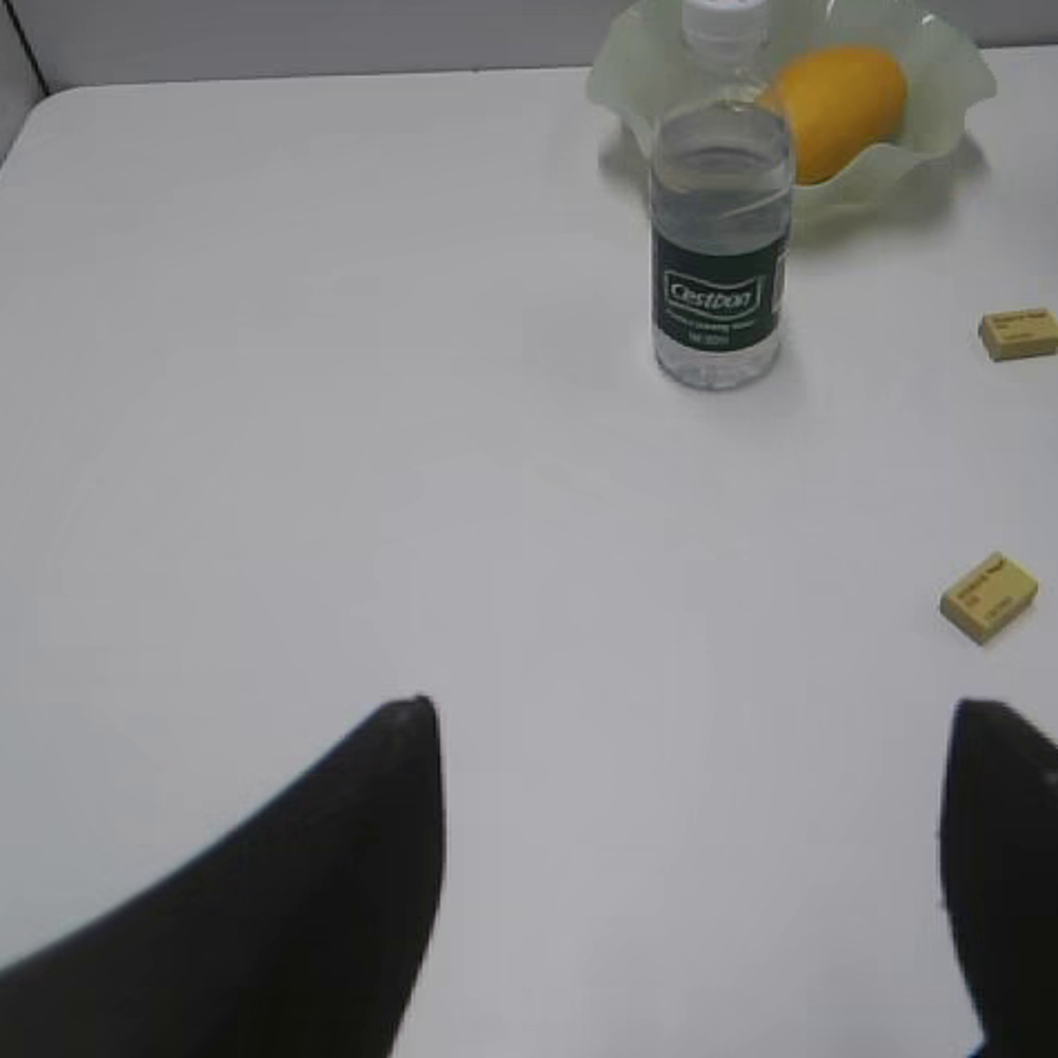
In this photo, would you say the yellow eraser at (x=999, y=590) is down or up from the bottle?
down

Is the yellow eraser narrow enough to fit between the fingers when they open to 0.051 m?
yes

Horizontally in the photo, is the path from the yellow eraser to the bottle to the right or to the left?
left

